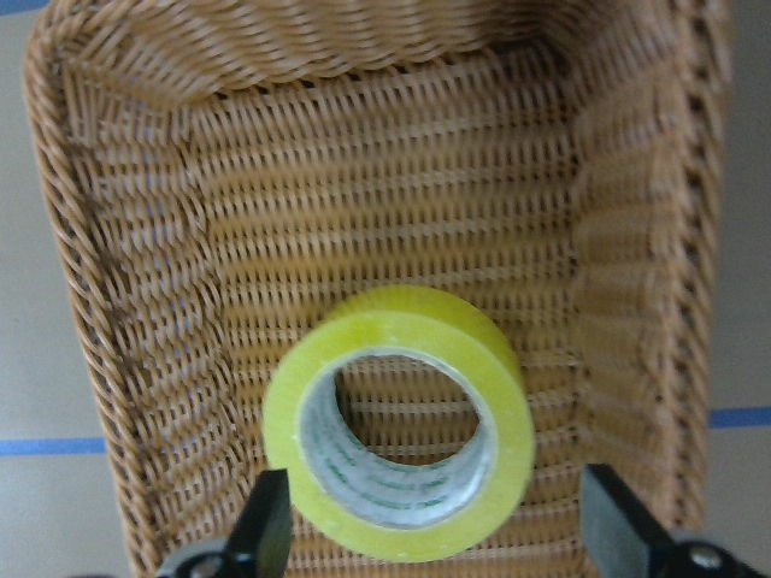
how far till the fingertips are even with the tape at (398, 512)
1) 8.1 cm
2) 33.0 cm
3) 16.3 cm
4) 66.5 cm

1) 8.1 cm

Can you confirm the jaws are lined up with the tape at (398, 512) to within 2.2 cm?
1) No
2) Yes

1) No

